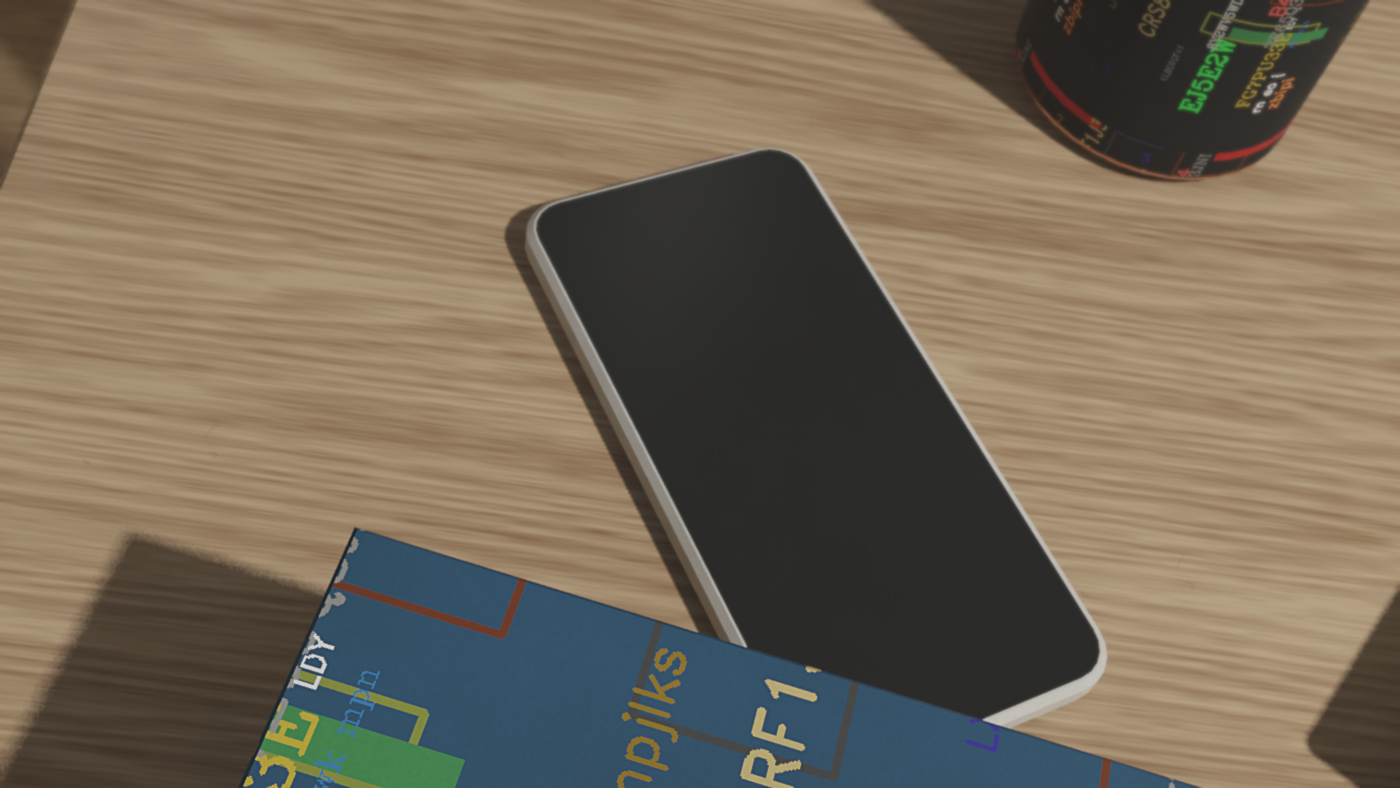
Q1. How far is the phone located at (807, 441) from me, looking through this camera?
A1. 0.348 m

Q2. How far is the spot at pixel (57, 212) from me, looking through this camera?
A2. 0.362 m

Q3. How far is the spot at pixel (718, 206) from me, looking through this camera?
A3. 0.381 m

